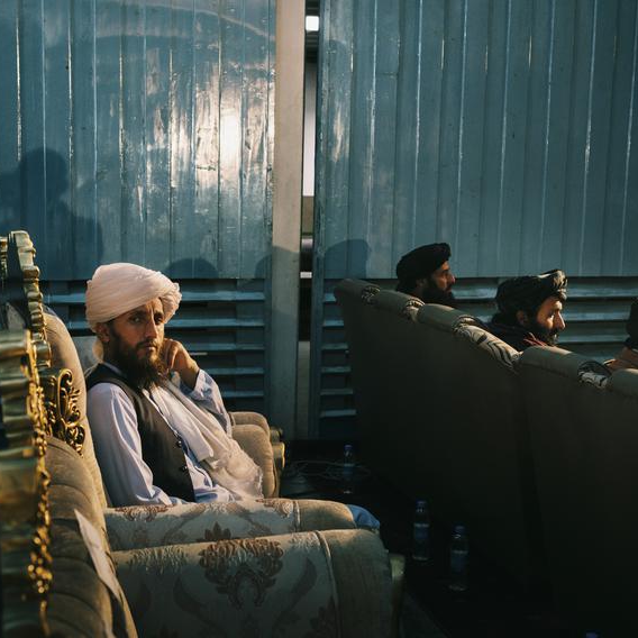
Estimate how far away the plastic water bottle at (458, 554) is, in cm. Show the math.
Endpoints: (460, 524), (457, 592)
Actual size: about 25.4 cm
Size in pixels = sqrt((460 - 457)^2 + (592 - 524)^2) = 68 px
Focal length: about 900 px
Depth = focal length * actual size / size in pixels = 900 * 25.4 / 68 = 336.2 cm
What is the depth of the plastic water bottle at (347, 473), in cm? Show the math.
Endpoints: (349, 444), (347, 496)
Actual size: about 27.5 cm
Size in pixels = sqrt((349 - 347)^2 + (496 - 444)^2) = 52 px
Depth = focal length * actual size / size in pixels = 900 * 27.5 / 52 = 476.0 cm
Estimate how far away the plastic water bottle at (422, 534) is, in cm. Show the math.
Endpoints: (421, 499), (420, 562)
Actual size: about 25.5 cm
Size in pixels = sqrt((421 - 420)^2 + (562 - 499)^2) = 63 px
Depth = focal length * actual size / size in pixels = 900 * 25.5 / 63 = 364.3 cm
